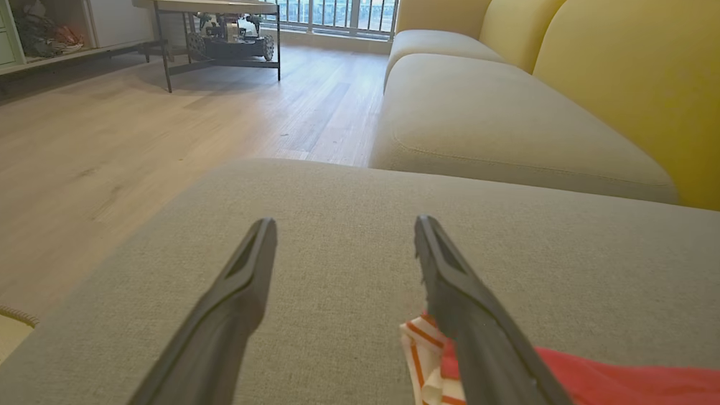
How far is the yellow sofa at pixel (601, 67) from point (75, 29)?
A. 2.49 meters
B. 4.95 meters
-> A
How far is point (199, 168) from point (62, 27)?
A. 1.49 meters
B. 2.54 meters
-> A
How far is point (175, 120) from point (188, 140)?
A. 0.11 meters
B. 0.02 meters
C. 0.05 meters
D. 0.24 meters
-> D
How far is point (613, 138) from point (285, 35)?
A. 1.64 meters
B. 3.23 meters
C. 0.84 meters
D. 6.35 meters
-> B
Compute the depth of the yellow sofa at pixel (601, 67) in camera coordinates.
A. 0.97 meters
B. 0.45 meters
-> A
